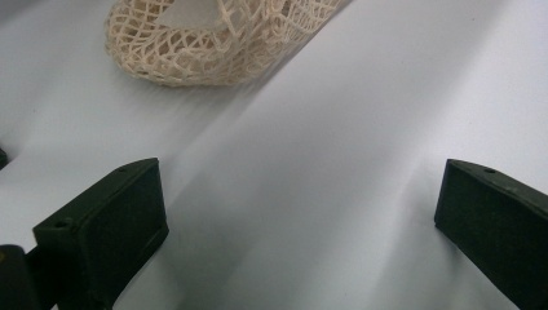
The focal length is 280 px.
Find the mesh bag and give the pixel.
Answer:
[208, 39]

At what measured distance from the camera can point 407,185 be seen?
10.2 centimetres

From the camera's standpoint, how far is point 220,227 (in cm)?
9.8

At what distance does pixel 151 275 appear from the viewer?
0.268 feet

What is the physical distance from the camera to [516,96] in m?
0.118

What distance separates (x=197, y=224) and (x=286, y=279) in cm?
3.5

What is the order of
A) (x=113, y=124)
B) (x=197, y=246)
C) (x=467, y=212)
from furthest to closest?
(x=113, y=124), (x=197, y=246), (x=467, y=212)

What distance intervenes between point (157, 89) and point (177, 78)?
0.021 metres

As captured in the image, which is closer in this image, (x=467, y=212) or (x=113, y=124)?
(x=467, y=212)

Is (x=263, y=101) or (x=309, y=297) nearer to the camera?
(x=309, y=297)

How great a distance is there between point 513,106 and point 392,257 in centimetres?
8.6

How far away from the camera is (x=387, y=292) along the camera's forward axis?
0.284 ft

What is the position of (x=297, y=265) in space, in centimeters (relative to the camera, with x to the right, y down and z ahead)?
(0.8, 3.6, 9.0)

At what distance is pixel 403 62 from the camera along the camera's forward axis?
12.7 centimetres

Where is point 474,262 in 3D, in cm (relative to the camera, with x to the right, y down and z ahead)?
(5.3, 2.9, 7.4)

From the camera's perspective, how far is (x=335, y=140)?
0.362 feet

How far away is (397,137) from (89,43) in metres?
0.151

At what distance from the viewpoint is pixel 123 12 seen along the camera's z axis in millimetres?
124
